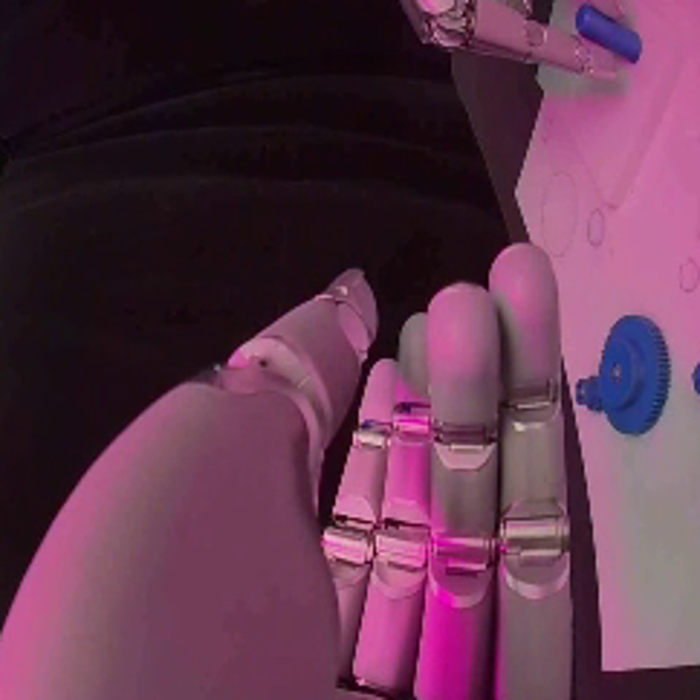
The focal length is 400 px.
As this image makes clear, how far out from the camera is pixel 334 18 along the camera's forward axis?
3.109 feet

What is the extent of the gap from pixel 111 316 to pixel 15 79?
1.100 metres

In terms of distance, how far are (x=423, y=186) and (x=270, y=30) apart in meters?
0.588

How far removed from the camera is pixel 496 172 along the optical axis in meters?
0.487

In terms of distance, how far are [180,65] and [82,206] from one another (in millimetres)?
461

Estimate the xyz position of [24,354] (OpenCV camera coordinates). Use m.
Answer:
(-0.747, -0.029, 0.716)

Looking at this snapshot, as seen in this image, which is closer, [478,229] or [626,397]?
[626,397]

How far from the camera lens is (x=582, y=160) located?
28.6cm

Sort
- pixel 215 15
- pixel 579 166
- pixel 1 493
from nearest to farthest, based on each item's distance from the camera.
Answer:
pixel 579 166
pixel 1 493
pixel 215 15

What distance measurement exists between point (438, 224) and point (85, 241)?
835mm

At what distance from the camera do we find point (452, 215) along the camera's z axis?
2.559 ft

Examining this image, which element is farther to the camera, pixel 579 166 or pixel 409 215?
pixel 409 215

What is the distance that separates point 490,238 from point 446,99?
1.284 feet

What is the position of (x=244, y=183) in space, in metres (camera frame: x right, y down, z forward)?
(-0.229, -0.312, 0.867)

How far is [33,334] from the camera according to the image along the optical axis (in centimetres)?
73.9

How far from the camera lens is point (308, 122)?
0.949m

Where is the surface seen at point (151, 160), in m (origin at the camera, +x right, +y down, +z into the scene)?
(-0.518, -0.442, 0.967)

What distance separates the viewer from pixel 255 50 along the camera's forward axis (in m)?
1.021

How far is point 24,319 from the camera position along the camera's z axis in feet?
2.513

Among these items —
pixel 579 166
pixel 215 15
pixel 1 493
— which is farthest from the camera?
pixel 215 15

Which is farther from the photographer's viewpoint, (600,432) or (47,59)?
(47,59)

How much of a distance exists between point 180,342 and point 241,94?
2.270 feet

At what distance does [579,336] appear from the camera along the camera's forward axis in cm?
30.6
